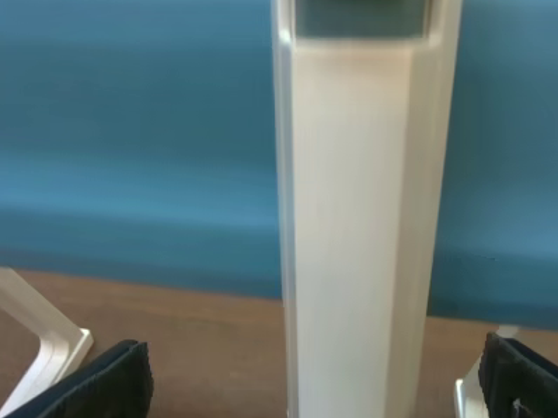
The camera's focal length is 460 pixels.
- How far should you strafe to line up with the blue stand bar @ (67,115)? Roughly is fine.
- About 6 cm to the left.
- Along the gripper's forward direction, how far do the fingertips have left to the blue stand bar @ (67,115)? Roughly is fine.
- Looks like 3 cm.
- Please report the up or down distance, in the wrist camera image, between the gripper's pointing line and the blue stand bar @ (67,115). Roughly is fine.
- Shift 4 cm up to line up.
